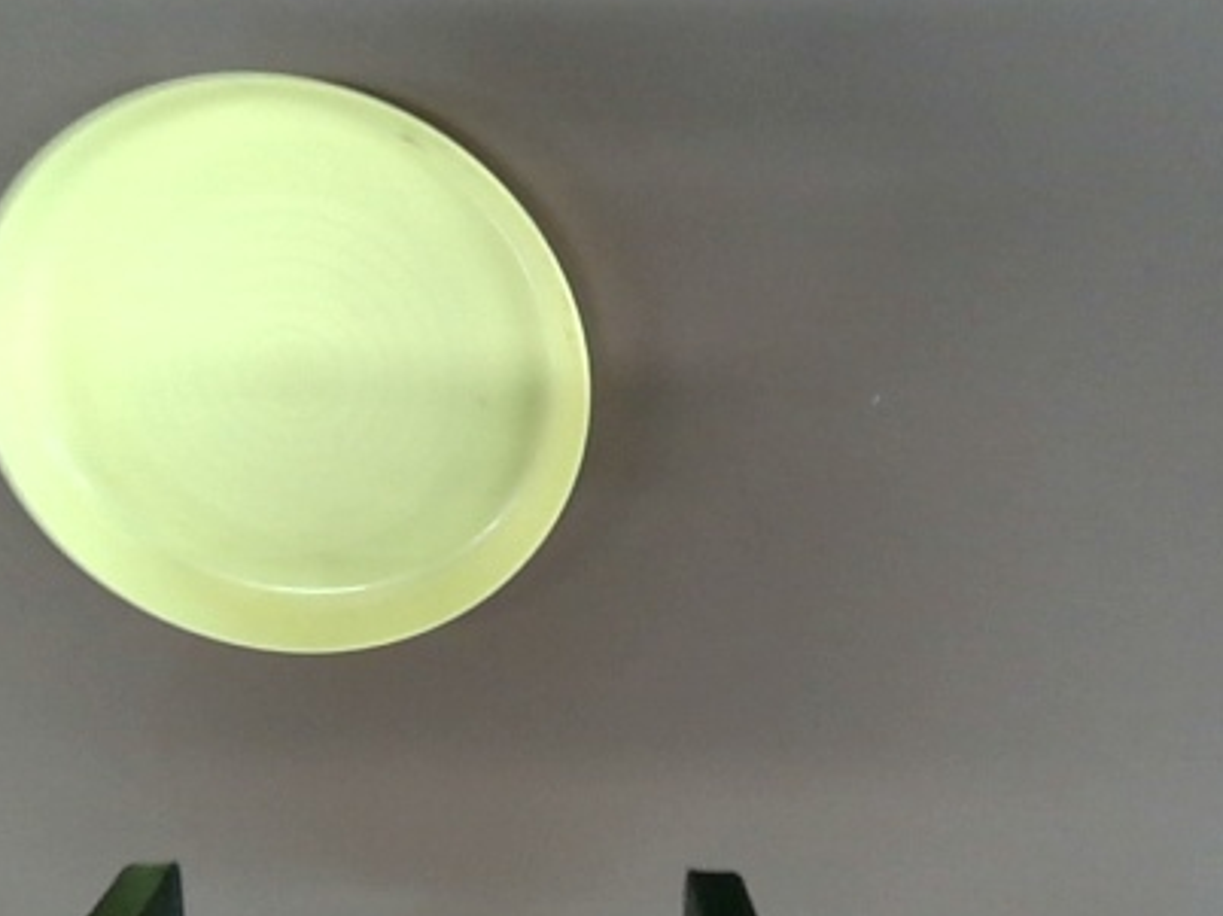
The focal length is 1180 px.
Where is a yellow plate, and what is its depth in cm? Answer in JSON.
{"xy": [278, 342], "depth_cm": 36.3}
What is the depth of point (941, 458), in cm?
37.5
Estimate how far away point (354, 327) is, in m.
0.359
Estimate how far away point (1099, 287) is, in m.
0.348
